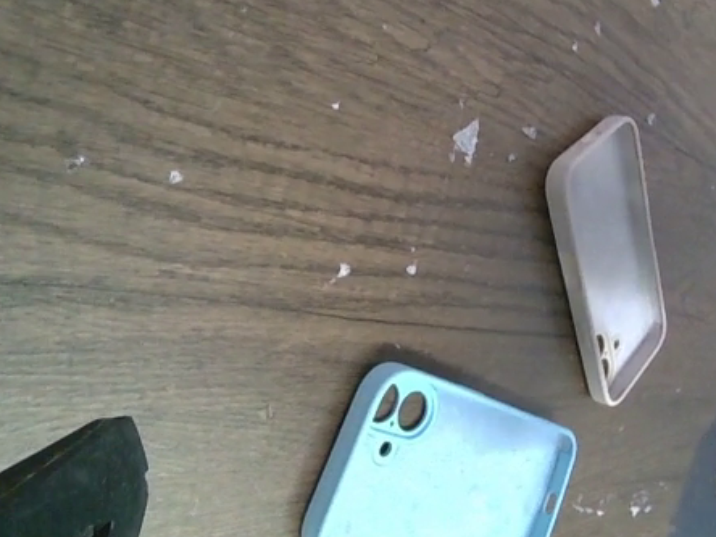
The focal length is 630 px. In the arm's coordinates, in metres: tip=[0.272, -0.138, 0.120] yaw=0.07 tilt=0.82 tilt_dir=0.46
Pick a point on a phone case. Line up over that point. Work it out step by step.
Phone case: at (450, 497)
Spot straight below the gripper: (143, 307)
Offset right in the image ≈ 0.122 m
Offset up in the image ≈ -0.111 m
Image right, in the arm's axes = (cos(yaw), sin(yaw)) = (cos(0.07), sin(0.07)) = (0.998, 0.070)
Image up, in the arm's axes = (-sin(yaw), cos(yaw)) = (-0.070, 0.998)
Move = offset right * image right + offset up * image up = 0.122 * (0.998, 0.070) + (-0.111) * (-0.070, 0.998) = (0.130, -0.102) m
New position = tip + move = (0.272, -0.138) + (0.130, -0.102) = (0.402, -0.240) m
Distance to move = sqrt(0.130^2 + (-0.102)^2) = 0.165 m
Lined up before moving (within 0.02 m)? 0.165 >= 0.02, so no
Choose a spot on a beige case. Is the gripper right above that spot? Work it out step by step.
Beige case: at (594, 183)
Spot straight below the gripper: (143, 307)
Offset right in the image ≈ 0.231 m
Offset up in the image ≈ 0.018 m
Image right, in the arm's axes = (cos(yaw), sin(yaw)) = (cos(0.07), sin(0.07)) = (0.998, 0.070)
Image up, in the arm's axes = (-sin(yaw), cos(yaw)) = (-0.070, 0.998)
Move = offset right * image right + offset up * image up = 0.231 * (0.998, 0.070) + 0.018 * (-0.070, 0.998) = (0.229, 0.034) m
New position = tip + move = (0.272, -0.138) + (0.229, 0.034) = (0.501, -0.104) m
Distance to move = sqrt(0.229^2 + 0.034^2) = 0.232 m
Lined up (within 0.02 m)? 0.232 >= 0.02, so no
